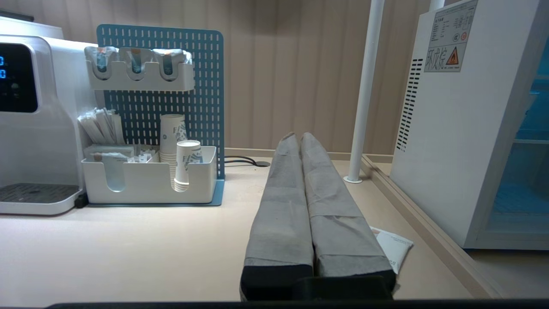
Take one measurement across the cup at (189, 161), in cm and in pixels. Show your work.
Physical size: about 5.6 cm
Opposite edges: (176, 161), (202, 162)
Size in the image = sqrt((202 - 176)^2 + (162 - 161)^2) = 26 px
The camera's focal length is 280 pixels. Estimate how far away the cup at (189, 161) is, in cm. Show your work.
Distance = focal length * physical size / size in the image = 280 * 5.6 / 26 = 60.3 cm
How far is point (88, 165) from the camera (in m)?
0.601
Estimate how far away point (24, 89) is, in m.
0.535
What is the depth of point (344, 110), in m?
0.994
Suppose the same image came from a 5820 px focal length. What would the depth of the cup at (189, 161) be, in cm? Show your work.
Distance = focal length * physical size / size in the image = 5820 * 5.6 / 26 = 1253.5 cm
